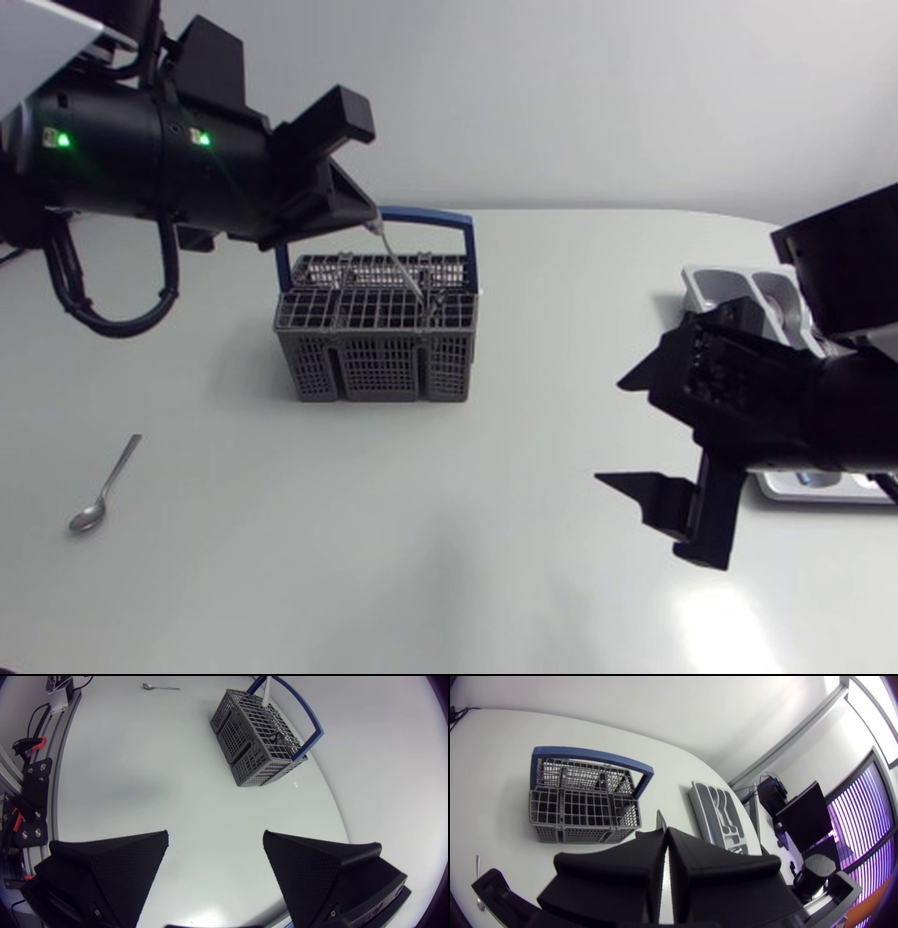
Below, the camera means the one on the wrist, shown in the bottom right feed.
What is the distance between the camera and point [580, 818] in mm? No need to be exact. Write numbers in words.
Two hundred forty-four millimetres
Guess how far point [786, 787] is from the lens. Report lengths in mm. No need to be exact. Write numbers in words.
One thousand seven hundred fifty-eight millimetres
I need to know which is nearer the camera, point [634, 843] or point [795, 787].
Point [634, 843]
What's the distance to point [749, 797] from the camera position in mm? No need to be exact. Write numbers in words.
One thousand four hundred two millimetres
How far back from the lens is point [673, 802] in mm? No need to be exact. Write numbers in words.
Five hundred eighty-five millimetres
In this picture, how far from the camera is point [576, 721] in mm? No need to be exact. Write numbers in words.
Five hundred sixteen millimetres
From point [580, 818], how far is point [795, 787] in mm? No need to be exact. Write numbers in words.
Two thousand three hundred sixty millimetres
